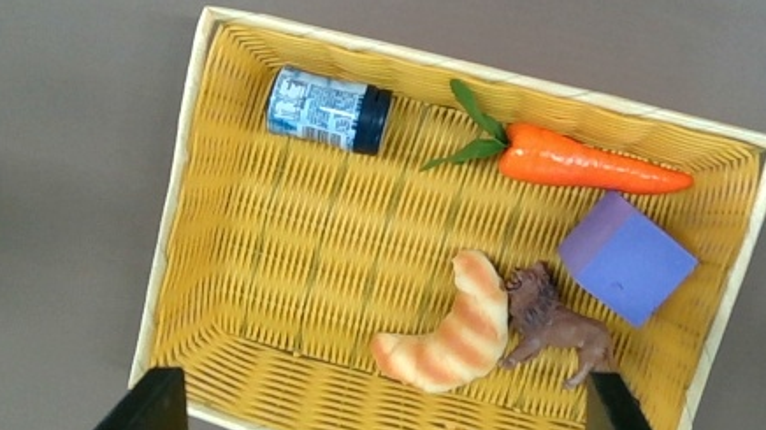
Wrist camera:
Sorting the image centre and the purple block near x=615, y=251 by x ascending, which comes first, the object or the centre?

the centre

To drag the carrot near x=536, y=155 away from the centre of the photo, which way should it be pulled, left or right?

right

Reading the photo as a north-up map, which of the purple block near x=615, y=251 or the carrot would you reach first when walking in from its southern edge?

the purple block

